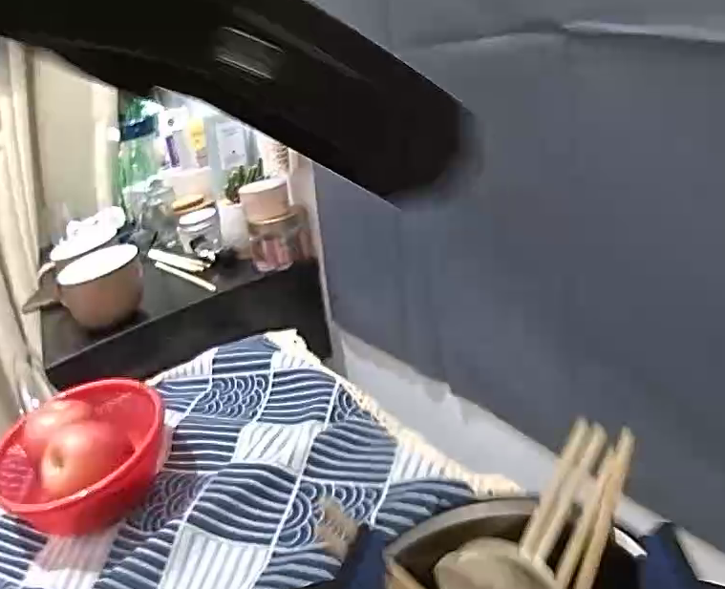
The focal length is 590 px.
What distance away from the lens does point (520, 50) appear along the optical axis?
34.9 cm

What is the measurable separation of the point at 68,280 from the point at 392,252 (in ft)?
1.221

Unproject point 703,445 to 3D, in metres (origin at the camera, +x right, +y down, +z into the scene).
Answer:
(0.203, 0.088, 0.302)

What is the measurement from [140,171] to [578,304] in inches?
35.73

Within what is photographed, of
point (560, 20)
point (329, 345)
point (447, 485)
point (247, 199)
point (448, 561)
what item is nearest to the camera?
point (448, 561)

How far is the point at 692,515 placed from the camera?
0.321 metres

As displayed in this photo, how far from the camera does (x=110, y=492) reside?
0.404 metres

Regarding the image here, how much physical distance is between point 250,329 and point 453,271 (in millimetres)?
311

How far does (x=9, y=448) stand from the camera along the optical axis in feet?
1.535

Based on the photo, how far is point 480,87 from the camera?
0.391 m

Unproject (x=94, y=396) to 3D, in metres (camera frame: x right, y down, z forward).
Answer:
(-0.266, 0.086, 0.527)

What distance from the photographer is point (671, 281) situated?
0.296 m

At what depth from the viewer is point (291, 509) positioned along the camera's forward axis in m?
0.428

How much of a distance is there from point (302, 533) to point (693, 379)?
288 millimetres

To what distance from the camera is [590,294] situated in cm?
35.5

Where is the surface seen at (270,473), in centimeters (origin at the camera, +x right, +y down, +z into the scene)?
(-7.7, 13.8, 45.2)

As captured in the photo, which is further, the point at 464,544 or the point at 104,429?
the point at 104,429

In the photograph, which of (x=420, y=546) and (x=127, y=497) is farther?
(x=127, y=497)

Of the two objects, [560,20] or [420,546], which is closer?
[420,546]

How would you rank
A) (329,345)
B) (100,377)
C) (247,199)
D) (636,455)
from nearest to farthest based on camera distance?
(636,455) < (100,377) < (247,199) < (329,345)

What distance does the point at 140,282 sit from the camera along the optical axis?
25.87 inches

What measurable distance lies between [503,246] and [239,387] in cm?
31.4

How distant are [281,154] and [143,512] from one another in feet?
1.360
